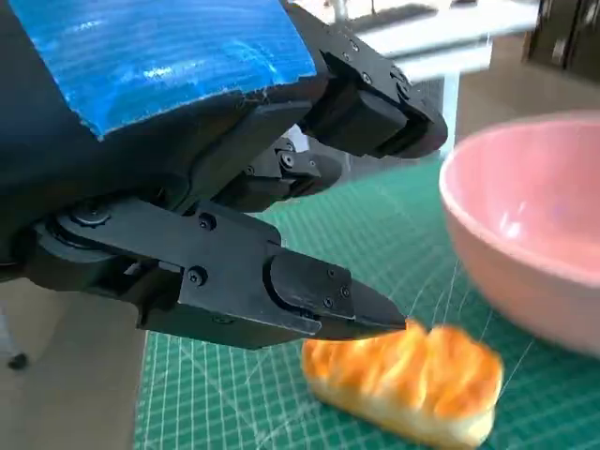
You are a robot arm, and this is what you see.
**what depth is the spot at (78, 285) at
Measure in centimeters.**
6.7cm.

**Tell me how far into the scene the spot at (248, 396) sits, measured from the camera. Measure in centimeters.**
24.7cm.

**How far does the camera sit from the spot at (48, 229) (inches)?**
2.4in.

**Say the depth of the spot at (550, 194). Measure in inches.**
11.6in.

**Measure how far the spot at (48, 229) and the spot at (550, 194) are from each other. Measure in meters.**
0.339m.

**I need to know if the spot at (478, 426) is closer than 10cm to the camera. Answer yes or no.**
No.

